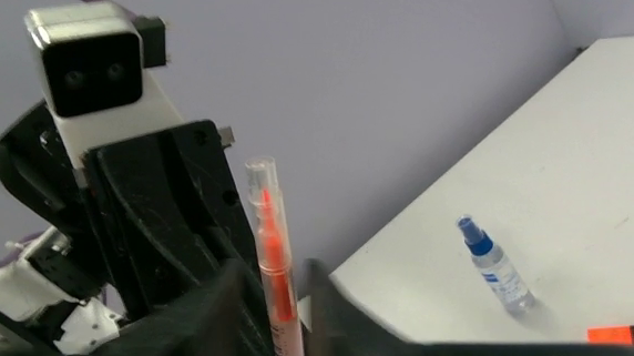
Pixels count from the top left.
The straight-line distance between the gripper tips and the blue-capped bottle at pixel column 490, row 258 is 34 centimetres.
